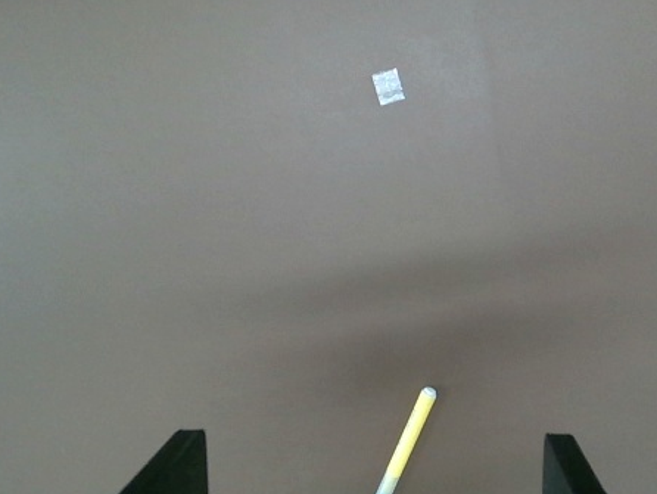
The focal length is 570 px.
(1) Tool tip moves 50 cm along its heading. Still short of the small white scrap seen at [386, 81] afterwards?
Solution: No
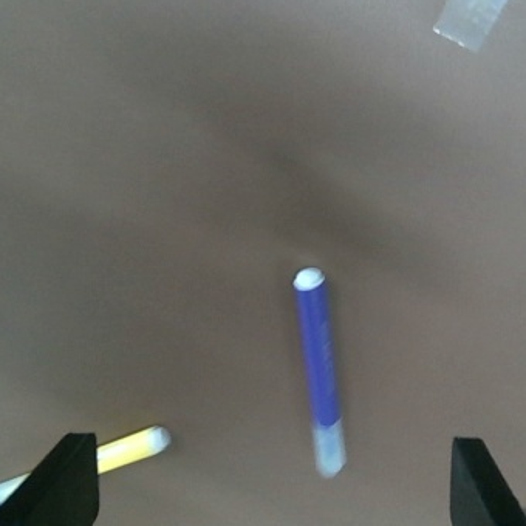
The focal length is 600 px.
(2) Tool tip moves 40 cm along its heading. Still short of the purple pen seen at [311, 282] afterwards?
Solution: No
